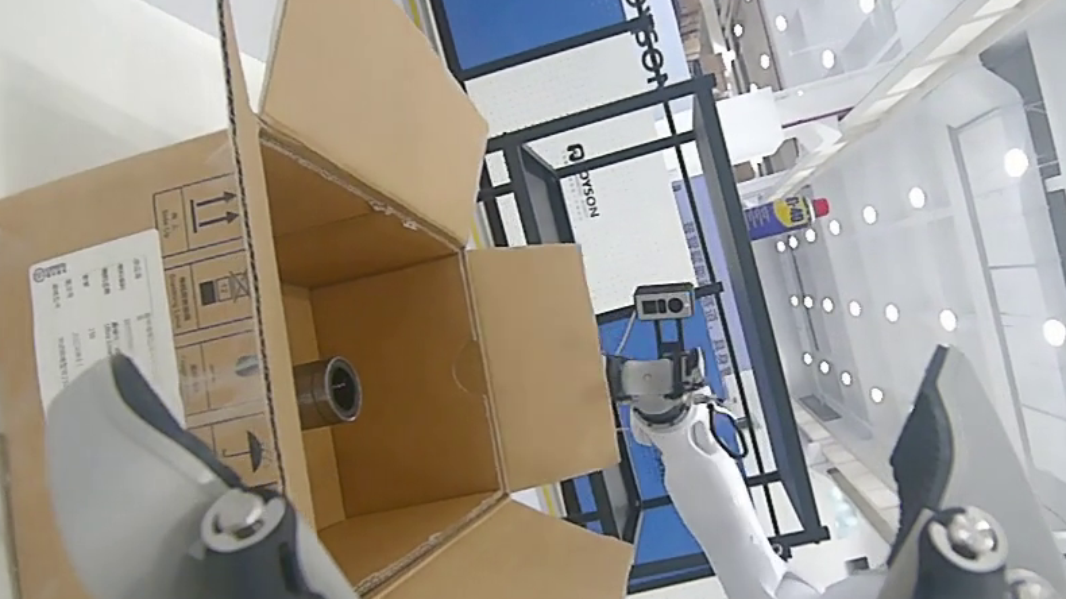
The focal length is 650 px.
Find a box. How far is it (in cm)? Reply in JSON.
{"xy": [139, 305], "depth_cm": 29.9}
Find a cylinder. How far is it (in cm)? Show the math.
Position in the image: (324, 390)
Edge pixels: (323, 360), (335, 425)
Apparent size = √((335 − 323)² + (425 − 360)²) = 66 px
True size ≈ 4.9 cm
Depth = focal length × true size / apparent size = 650 × 4.9 / 66 = 48.3 cm
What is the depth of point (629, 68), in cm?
331.0
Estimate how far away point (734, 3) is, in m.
5.764
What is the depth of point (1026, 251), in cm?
509.4
